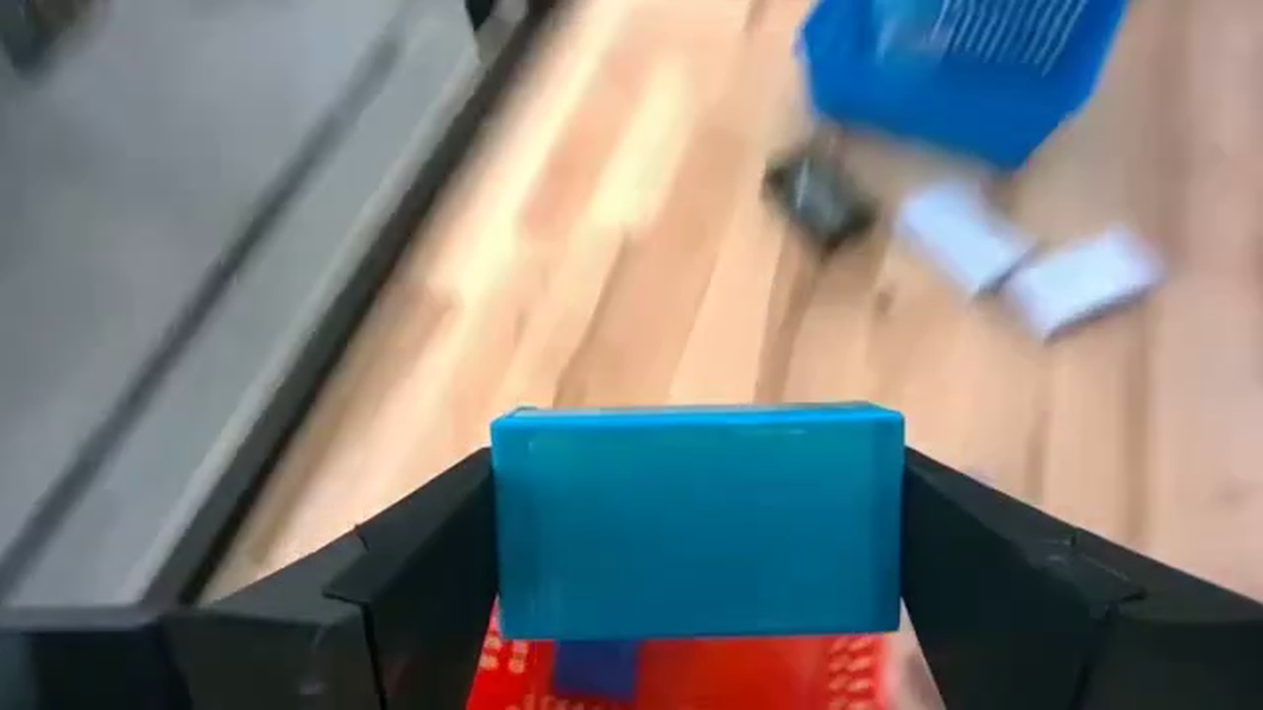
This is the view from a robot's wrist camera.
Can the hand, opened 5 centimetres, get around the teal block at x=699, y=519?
yes
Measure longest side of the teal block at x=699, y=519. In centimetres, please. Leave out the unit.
5.9
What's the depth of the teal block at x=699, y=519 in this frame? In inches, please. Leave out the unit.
3.6
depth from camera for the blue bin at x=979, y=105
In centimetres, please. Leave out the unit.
33.9
